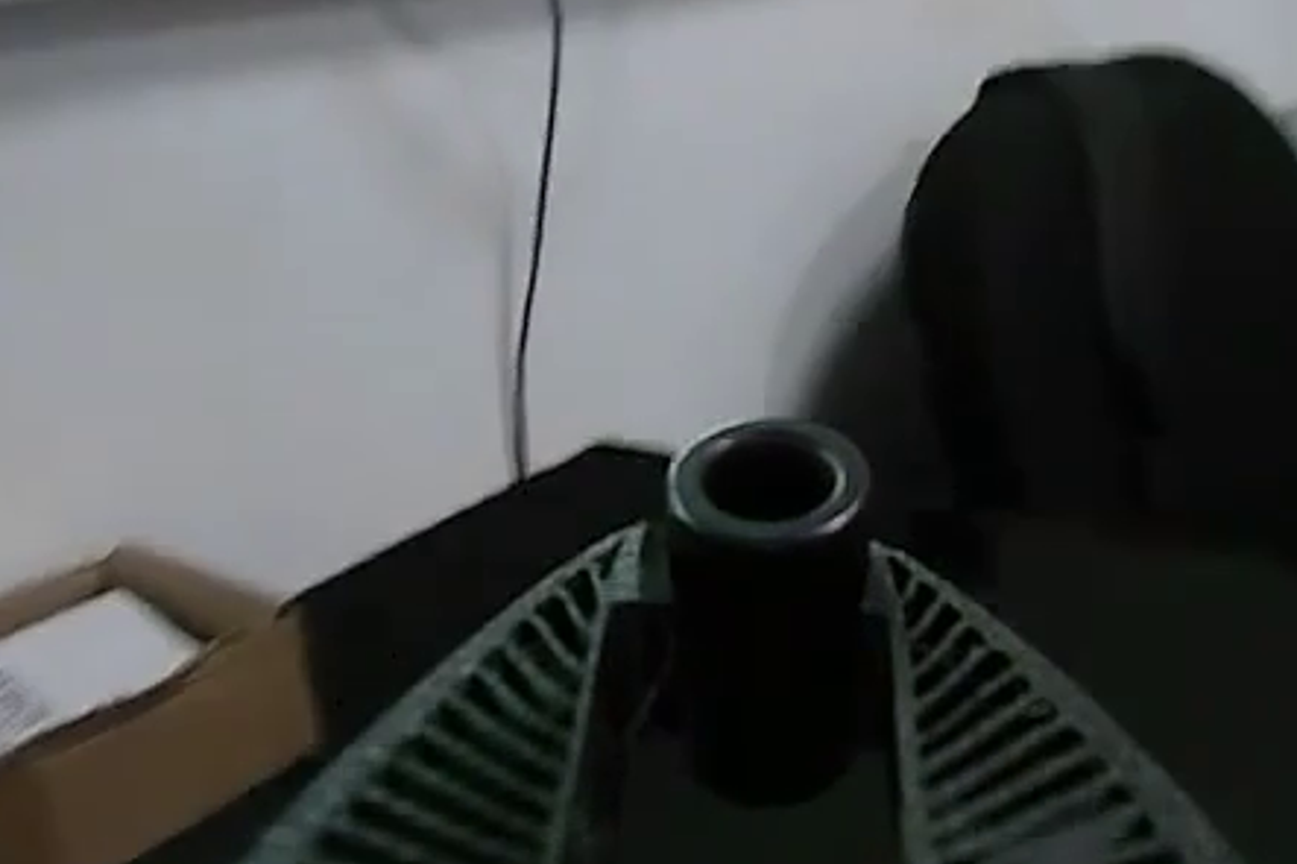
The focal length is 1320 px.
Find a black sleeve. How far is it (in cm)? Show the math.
Location: (759, 645)
Opposite edges: (767, 420), (767, 803)
Apparent size = 803 − 420 = 383 px
Real size ≈ 3.8 cm
Depth = focal length × real size / apparent size = 1320 × 3.8 / 383 = 13.1 cm
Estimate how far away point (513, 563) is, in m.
0.56
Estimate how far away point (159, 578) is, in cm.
48.8
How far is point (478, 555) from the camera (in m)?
0.57
